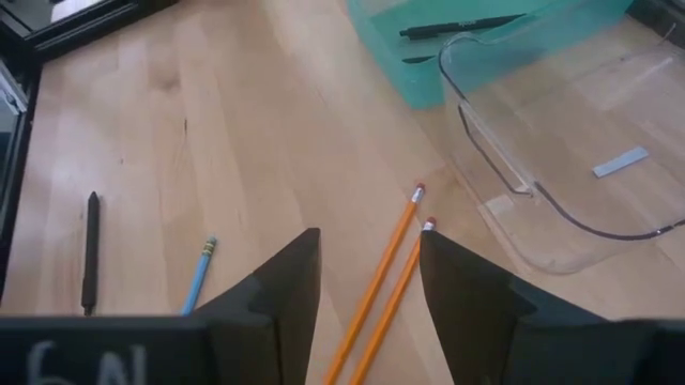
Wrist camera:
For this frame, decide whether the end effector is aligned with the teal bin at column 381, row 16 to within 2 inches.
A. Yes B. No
B
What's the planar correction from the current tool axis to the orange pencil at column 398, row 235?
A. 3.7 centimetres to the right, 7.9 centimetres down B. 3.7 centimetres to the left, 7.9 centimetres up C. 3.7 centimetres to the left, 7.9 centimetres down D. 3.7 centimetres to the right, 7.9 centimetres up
A
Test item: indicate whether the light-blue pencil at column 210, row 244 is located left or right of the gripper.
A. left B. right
A
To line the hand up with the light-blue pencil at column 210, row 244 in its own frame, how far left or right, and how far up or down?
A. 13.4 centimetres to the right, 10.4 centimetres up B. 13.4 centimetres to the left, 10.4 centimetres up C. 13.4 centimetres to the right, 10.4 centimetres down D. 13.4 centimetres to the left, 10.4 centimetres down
D
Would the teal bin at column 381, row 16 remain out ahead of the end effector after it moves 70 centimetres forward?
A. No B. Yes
A
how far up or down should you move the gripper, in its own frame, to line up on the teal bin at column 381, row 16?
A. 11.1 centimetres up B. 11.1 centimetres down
A
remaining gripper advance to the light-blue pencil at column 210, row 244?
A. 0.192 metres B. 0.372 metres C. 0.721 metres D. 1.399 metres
A
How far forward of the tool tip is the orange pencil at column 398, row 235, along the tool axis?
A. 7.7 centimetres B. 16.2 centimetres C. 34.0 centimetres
B
